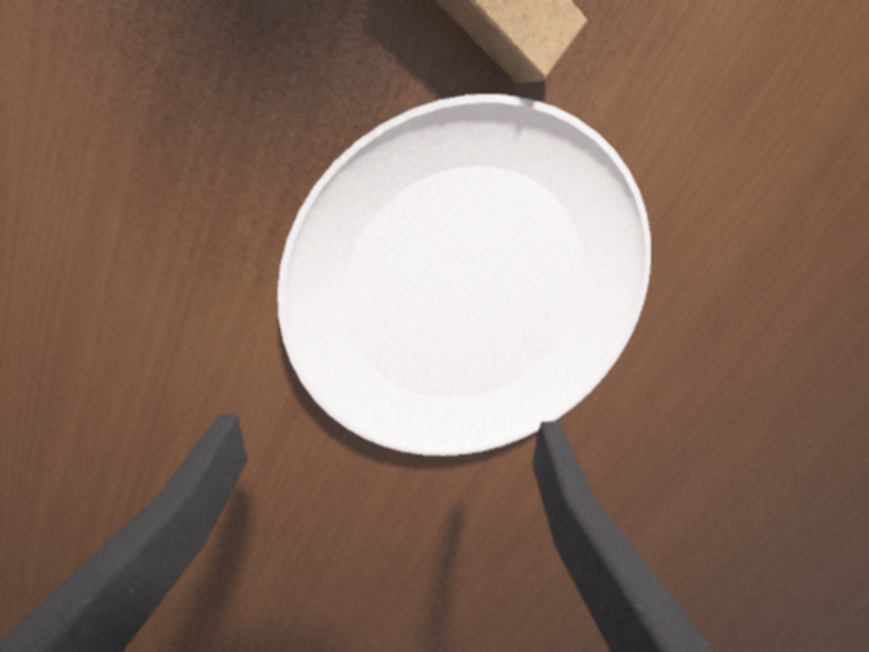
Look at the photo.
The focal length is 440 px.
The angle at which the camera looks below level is 61 deg.
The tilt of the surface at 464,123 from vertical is 60 deg.
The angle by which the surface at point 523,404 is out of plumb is 64 deg.
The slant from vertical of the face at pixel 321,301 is 67 deg.
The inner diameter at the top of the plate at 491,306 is 14.4cm.
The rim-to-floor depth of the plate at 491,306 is 1.2cm.
